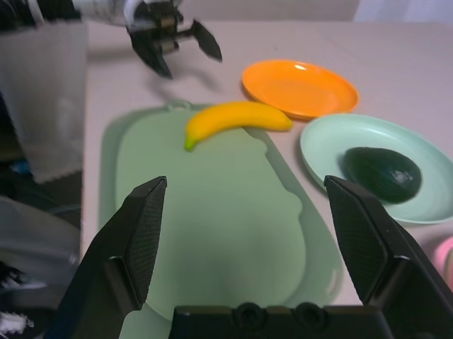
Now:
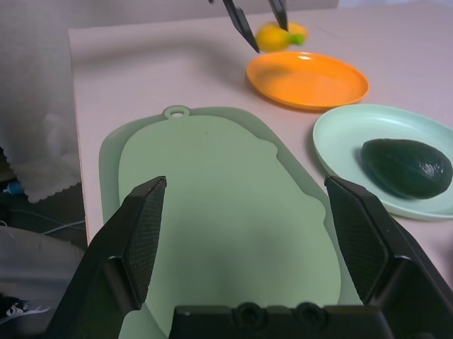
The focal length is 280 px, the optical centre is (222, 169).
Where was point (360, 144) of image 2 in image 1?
[343, 151]
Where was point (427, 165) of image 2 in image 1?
[397, 172]
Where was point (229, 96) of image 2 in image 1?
[230, 96]
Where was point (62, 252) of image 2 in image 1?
[61, 230]
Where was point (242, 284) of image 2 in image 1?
[215, 261]
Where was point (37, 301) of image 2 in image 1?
[35, 274]
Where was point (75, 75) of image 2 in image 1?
[89, 64]
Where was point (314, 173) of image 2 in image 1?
[298, 174]
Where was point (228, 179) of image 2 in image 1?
[217, 170]
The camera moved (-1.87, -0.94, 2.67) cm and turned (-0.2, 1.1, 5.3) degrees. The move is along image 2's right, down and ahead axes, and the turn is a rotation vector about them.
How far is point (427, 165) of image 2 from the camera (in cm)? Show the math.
Same point in image 1: (397, 172)
Lens distortion: small
Corrected for the turn = (397, 172) rotated by (0.2, -1.1, -5.3) degrees = (389, 155)
Parallax in x = 389 - 427 = -38 px
Pixels from centre = 389 - 222 = 167 px
Depth = (focal length * move right - pixels from centre * move ahead) / parallax = (280 * (-1.87) - 167 * 2.67) / (-38) = (-523.6 - 445.89) / (-38) = -969.49 / (-38) = 25.5 cm
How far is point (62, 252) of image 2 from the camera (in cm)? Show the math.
Same point in image 1: (61, 230)
Lens distortion: small
Corrected for the turn = (61, 230) rotated by (0.2, -1.1, -5.3) degrees = (60, 245)
Parallax in y = 245 - 252 = -7 px, too small to triangulate
Depth: about 58.9 cm
